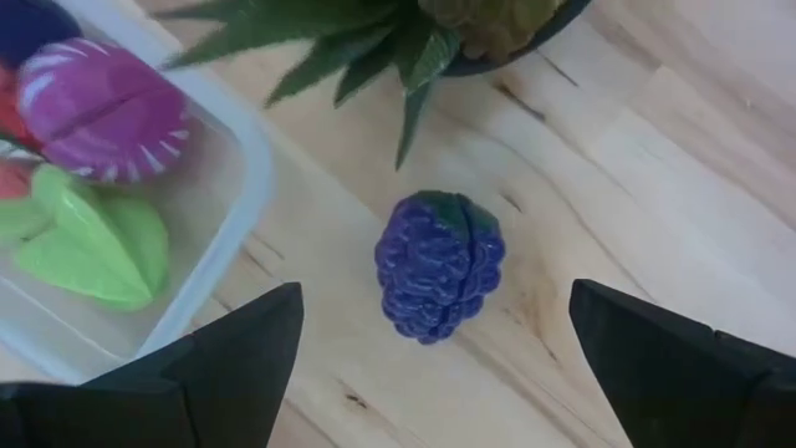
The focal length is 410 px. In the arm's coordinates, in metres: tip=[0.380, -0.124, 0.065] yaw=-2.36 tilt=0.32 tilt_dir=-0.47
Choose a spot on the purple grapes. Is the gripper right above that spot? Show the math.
Purple grapes: at (438, 264)
Spot straight below the gripper: (439, 275)
Gap right in the picture ≈ -0.001 m
Gap up in the picture ≈ 0.004 m
Picture right, in the arm's axes = (cos(yaw), sin(yaw)) = (cos(-2.36), sin(-2.36)) = (-0.710, -0.704)
Picture up, in the arm's axes = (-sin(yaw), cos(yaw)) = (0.704, -0.710)
Move = gap right × picture right + gap up × picture up = -0.001 × (-0.710, -0.704) + 0.004 × (0.704, -0.710) = (0.004, -0.002) m
Goal = tip + move = (0.380, -0.124) + (0.004, -0.002) = (0.384, -0.126) m
Length of the move = √(0.004² + (-0.002)²) = 0.004 m
Lined up (within 0.02 m)? 0.004 < 0.02, so yes
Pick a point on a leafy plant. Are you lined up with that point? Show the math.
Leafy plant: at (372, 36)
Spot straight below the gripper: (439, 275)
Gap right in the picture ≈ -0.019 m
Gap up in the picture ≈ 0.069 m
Picture right, in the arm's axes = (cos(yaw), sin(yaw)) = (cos(-2.36), sin(-2.36)) = (-0.710, -0.704)
Picture up, in the arm's axes = (-sin(yaw), cos(yaw)) = (0.704, -0.710)
Move = gap right × picture right + gap up × picture up = -0.019 × (-0.710, -0.704) + 0.069 × (0.704, -0.710) = (0.062, -0.036) m
Goal = tip + move = (0.380, -0.124) + (0.062, -0.036) = (0.442, -0.160) m
Length of the move = √(0.062² + (-0.036)²) = 0.072 m
Lined up (within 0.02 m)? 0.072 ≥ 0.02, so no
